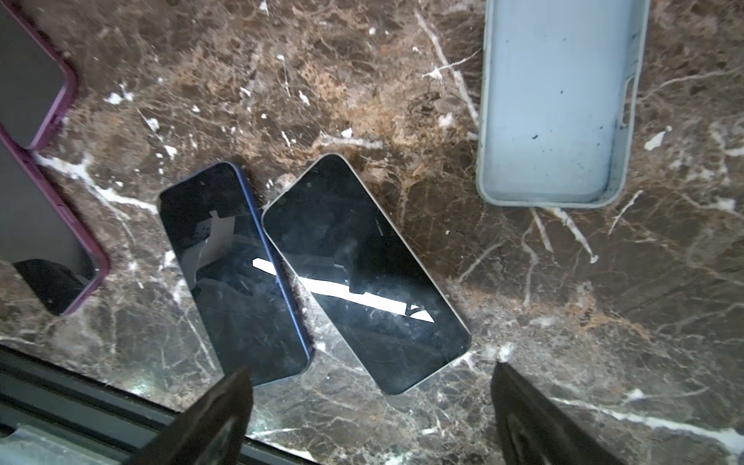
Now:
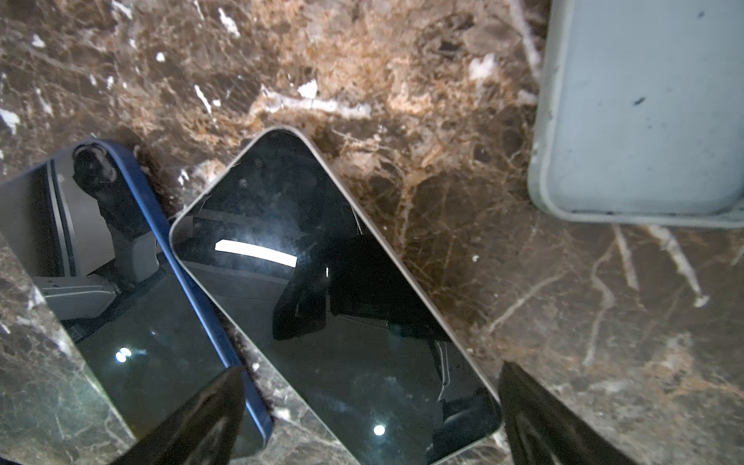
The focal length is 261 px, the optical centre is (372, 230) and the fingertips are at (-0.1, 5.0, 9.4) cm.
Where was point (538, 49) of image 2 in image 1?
[476, 110]
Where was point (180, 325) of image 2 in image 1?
[260, 276]
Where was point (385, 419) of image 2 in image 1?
[391, 343]
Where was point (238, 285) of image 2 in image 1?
[300, 248]
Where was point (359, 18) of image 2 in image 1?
[376, 95]
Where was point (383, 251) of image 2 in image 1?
[391, 227]
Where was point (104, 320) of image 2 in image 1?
[212, 275]
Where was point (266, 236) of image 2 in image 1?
[320, 216]
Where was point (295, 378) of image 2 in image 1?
[332, 313]
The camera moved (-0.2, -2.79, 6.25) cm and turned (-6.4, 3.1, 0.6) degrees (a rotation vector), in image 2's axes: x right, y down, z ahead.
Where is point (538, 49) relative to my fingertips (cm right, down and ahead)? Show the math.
In image 1: (476, 110)
Lens distortion: small
With the camera's turn undone = (476, 110) rotated by (6.4, -3.1, -0.6) degrees = (464, 74)
Parallax in x = 464 − 538 = -74 px
Pixels from centre = 464 − 372 = 92 px
Depth = (focal length × move right − pixels from centre × move ahead) ÷ parallax = (261 × (-0.2) − 92 × 6.25) ÷ (-74) = (-52.2 − 575) ÷ (-74) = -627.2 ÷ (-74) = 8.5 cm
Right of the camera ≈ 5.4 cm
Down from the camera ≈ -5.5 cm
Offset = (right, down, depth) − fingertips = (5.4, -5.5, 8.5) − (-0.1, 5.0, 9.4) = (5.5, -10.5, -0.9) cm
Between the fingers? no
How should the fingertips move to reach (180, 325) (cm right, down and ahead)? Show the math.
In image 1: (260, 276)
Lens distortion: small
With the camera's turn undone = (260, 276) rotated by (6.4, -3.1, -0.6) degrees = (245, 248)
Parallax in y = 248 − 325 = -77 px
Pixels from centre = 248 − 230 = 18 px
Depth = (focal length × move down − pixels from centre × move ahead) ÷ parallax = (261 × (-2.79) − 18 × 6.25) ÷ (-77) = (-728.19 − 112.5) ÷ (-77) = -840.69 ÷ (-77) = 10.9 cm
Right of the camera ≈ -8.1 cm
Down from the camera ≈ 3.7 cm
Offset = (right, down, depth) − fingertips = (-8.1, 3.7, 10.9) − (-0.1, 5.0, 9.4) = (-8.0, -1.3, 1.5) cm
Between the fingers? no
